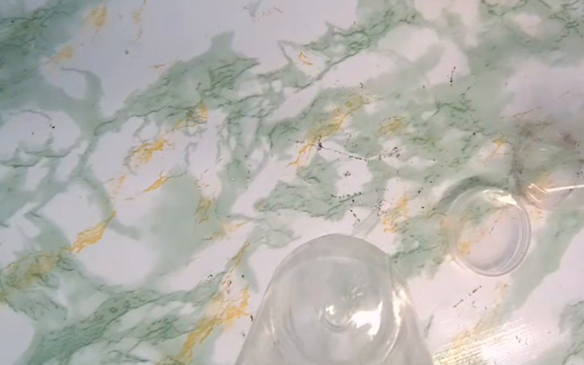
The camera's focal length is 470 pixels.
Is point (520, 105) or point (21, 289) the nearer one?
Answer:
Point (21, 289) is nearer.
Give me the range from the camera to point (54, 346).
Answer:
The depth is 328 mm.
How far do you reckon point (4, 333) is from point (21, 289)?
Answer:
I get 30 mm.
